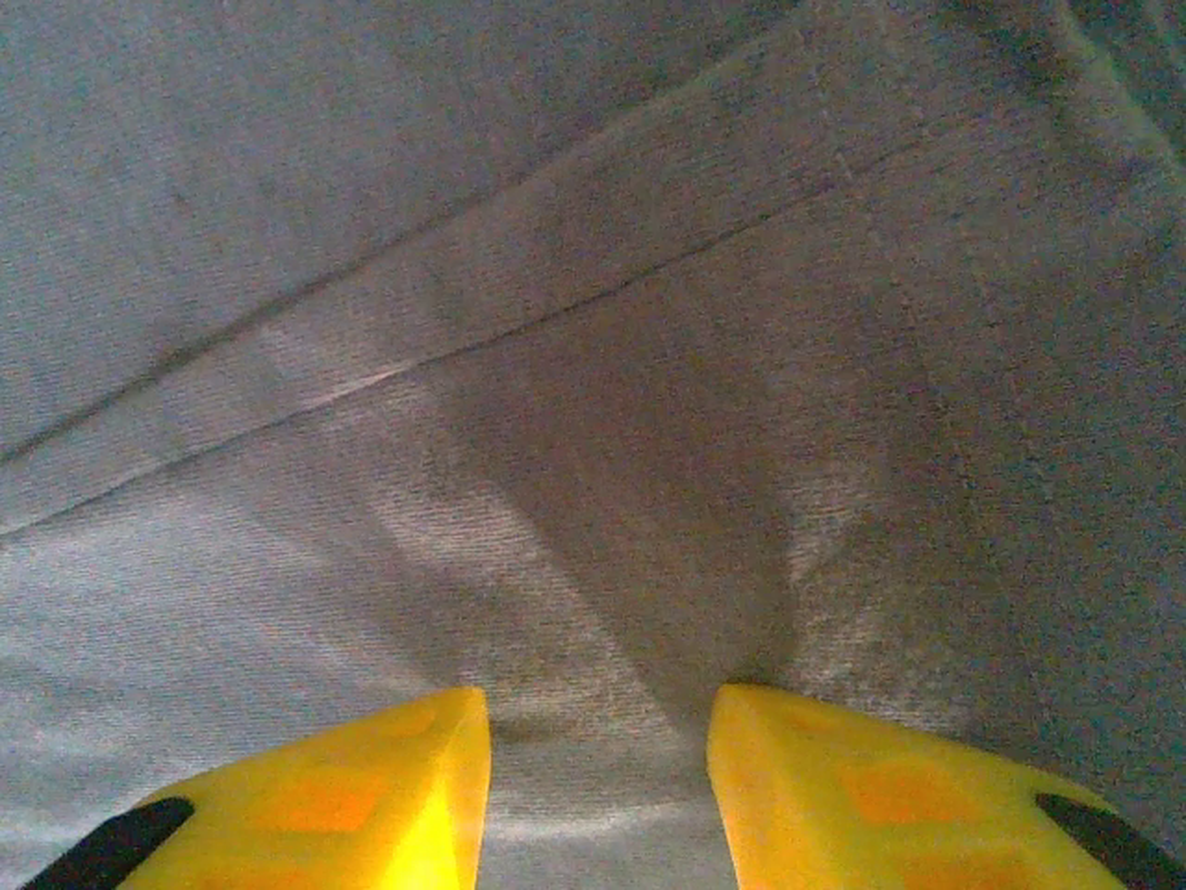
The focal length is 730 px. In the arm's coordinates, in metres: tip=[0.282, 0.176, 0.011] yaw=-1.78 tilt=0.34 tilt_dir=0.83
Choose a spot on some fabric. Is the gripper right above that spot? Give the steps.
Fabric: pixel (775, 381)
Spot straight below the gripper: (612, 714)
Offset right in the image ≈ 0.018 m
Offset up in the image ≈ 0.045 m
Image right, in the arm's axes = (cos(yaw), sin(yaw)) = (cos(-1.78), sin(-1.78)) = (-0.208, -0.978)
Image up, in the arm's axes = (-sin(yaw), cos(yaw)) = (0.978, -0.208)
Move = offset right × image right + offset up × image up = 0.018 × (-0.208, -0.978) + 0.045 × (0.978, -0.208) = (0.040, -0.027) m
New position = tip + move = (0.282, 0.176) + (0.040, -0.027) = (0.322, 0.149) m
Length of the move = √(0.040² + (-0.027)²) = 0.048 m
Lined up (within 0.02 m)? 0.048 ≥ 0.02, so no
